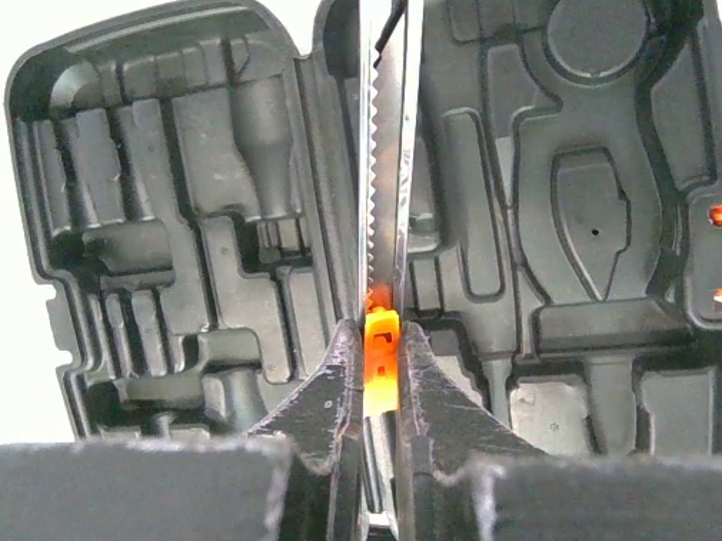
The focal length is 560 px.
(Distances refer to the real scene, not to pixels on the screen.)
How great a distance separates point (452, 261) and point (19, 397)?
0.264 m

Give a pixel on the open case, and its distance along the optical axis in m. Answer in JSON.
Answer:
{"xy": [156, 211], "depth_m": 0.257}

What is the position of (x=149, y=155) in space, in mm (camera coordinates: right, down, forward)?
(-95, -52, 254)

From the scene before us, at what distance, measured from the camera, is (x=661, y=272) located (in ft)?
0.659

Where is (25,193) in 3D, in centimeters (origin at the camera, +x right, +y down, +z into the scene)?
(-15.8, -3.6, 26.8)

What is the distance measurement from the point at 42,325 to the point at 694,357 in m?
0.323

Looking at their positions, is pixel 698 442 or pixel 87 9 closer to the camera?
pixel 698 442

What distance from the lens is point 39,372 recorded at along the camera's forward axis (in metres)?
0.323

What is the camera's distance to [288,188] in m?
0.241

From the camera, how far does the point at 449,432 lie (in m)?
0.077

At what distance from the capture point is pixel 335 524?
62mm

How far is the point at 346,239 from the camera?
0.752 ft

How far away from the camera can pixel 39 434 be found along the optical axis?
332 mm

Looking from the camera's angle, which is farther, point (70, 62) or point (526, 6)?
point (70, 62)

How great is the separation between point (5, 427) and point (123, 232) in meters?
0.162

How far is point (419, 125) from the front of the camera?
0.228 m

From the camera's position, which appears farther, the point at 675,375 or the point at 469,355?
the point at 469,355

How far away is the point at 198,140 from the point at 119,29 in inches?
2.27

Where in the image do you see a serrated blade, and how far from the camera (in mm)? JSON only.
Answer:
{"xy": [386, 182], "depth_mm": 124}
